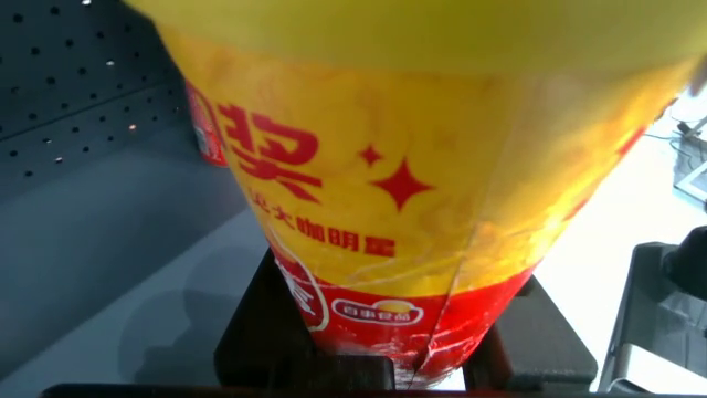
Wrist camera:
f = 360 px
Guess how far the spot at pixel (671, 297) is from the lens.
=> ~326 millimetres
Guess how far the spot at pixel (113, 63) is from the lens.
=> ~317 millimetres
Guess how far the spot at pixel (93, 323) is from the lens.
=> ~246 millimetres
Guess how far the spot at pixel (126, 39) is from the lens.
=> ~315 millimetres
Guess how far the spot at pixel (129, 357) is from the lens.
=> ~237 millimetres
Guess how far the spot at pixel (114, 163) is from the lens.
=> ~345 millimetres
